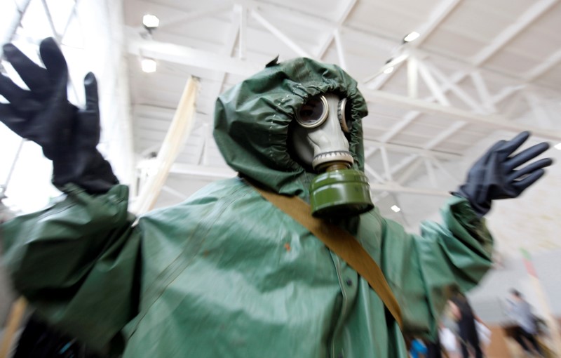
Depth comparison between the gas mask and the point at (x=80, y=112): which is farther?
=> the gas mask
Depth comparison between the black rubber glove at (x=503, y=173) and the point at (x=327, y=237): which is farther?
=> the black rubber glove at (x=503, y=173)
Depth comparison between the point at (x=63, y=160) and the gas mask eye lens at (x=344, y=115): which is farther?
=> the gas mask eye lens at (x=344, y=115)
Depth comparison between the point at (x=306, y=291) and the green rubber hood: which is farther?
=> the green rubber hood
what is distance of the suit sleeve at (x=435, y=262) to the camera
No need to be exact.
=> 735 mm
